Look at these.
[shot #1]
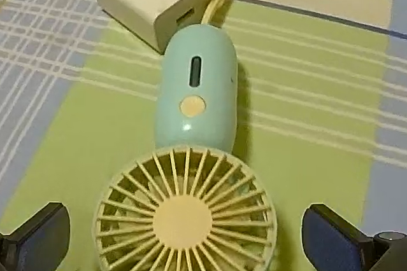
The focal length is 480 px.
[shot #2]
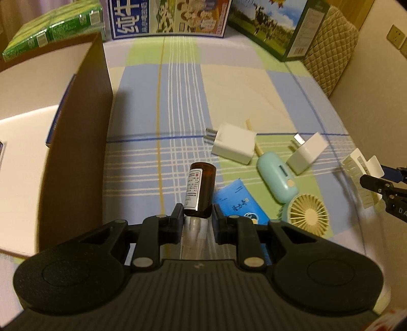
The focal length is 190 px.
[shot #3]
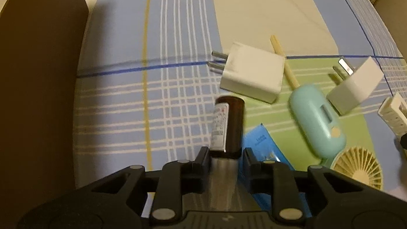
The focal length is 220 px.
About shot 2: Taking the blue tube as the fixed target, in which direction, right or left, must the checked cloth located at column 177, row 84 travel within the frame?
right

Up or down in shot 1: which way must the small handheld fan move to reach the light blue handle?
up

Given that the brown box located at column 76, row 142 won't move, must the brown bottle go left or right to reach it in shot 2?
left

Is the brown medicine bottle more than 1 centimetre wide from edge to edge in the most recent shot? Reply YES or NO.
YES.

